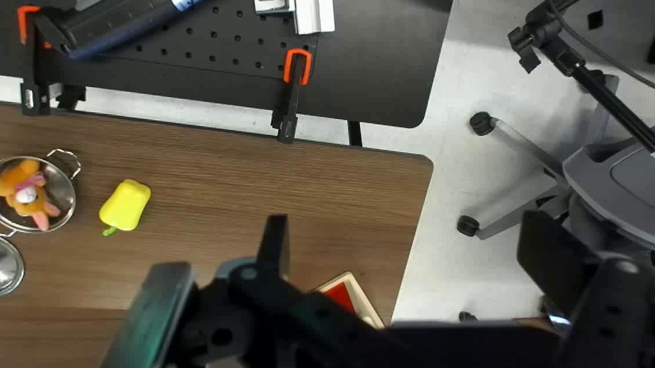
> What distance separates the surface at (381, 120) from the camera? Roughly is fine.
55 centimeters
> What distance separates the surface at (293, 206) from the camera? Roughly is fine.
60 centimeters
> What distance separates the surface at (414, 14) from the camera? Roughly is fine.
51 centimeters
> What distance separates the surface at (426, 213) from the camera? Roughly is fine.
149 centimeters
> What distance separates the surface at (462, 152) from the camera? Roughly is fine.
142 centimeters
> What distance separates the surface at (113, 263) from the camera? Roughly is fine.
59 centimeters
